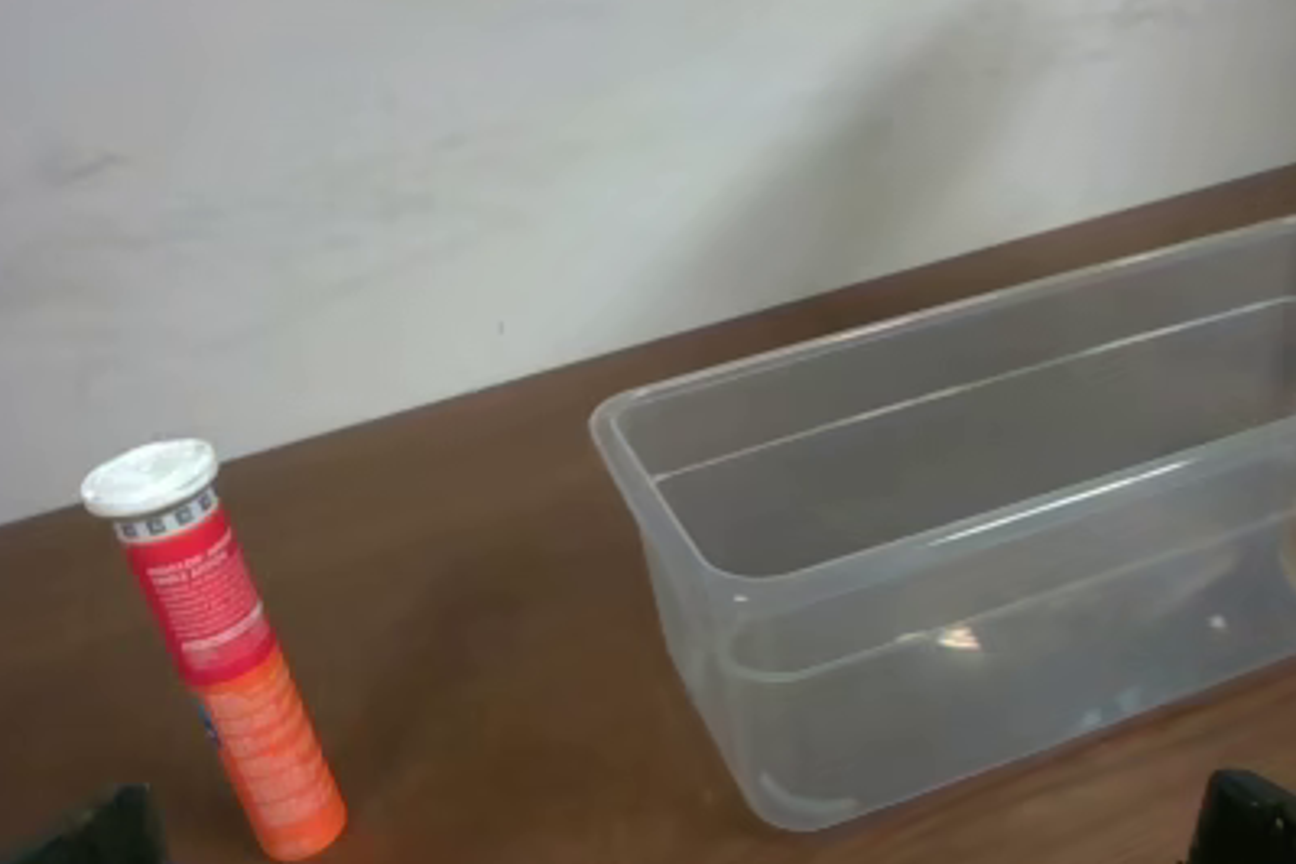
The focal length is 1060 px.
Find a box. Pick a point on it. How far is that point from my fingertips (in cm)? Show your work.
Where the fingertips would meet: pixel (677, 834), depth: about 9.5 cm
Box: pixel (904, 641), depth: about 28.5 cm
Forward = object depth - fingertip depth = 28.5 - 9.5 = 19.0 cm
Right of the fingertips: about 5.9 cm
Down from the fingertips: about 1.5 cm
Straight-line distance = sqrt(forward^2 + right^2 + down^2) = sqrt(19.0^2 + 5.9^2 + 1.5^2) = 20.0 cm
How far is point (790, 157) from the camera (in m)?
0.675
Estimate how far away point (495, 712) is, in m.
0.384
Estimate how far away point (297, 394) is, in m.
0.621
